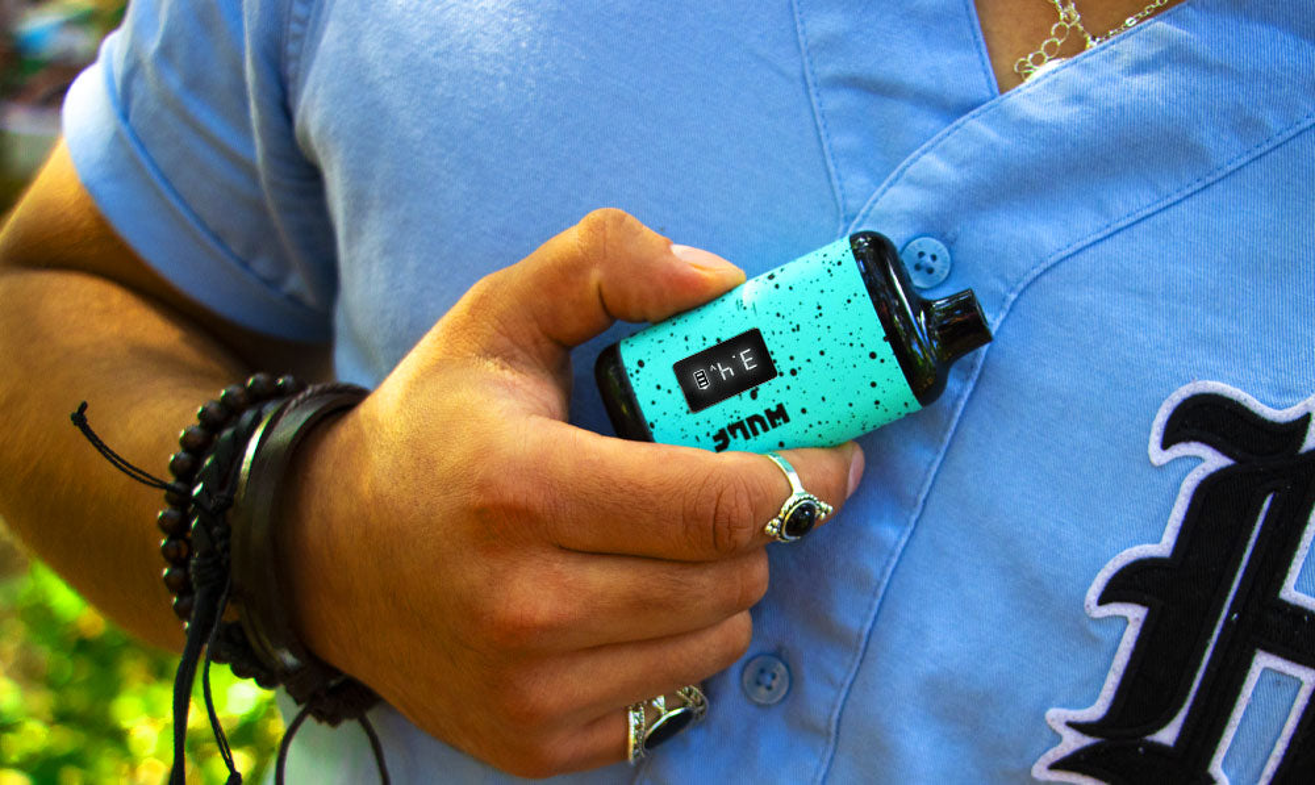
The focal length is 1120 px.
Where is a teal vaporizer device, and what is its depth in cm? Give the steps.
Position in the image: (792, 354)
Edges: (602, 397), (977, 310)
Apparent size = √((977 - 602)² + (397 - 310)²) = 385 px
True size ≈ 8.2 cm
Depth = focal length · true size / apparent size = 1120 · 8.2 / 385 = 23.9 cm
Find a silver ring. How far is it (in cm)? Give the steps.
Position in the image: (794, 508)
Edges: (789, 462), (796, 539)
Apparent size = √((796 - 789)² + (539 - 462)²) = 77 px
True size ≈ 1.7 cm
Depth = focal length · true size / apparent size = 1120 · 1.7 / 77 = 24.7 cm
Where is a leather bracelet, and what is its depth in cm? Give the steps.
Position in the image: (266, 560)
Edges: (274, 410), (297, 702)
Apparent size = √((297 - 274)² + (702 - 410)²) = 293 px
True size ≈ 7.2 cm
Depth = focal length · true size / apparent size = 1120 · 7.2 / 293 = 27.5 cm
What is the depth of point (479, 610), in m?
0.244
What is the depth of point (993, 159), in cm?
24.8
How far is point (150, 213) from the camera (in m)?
0.339
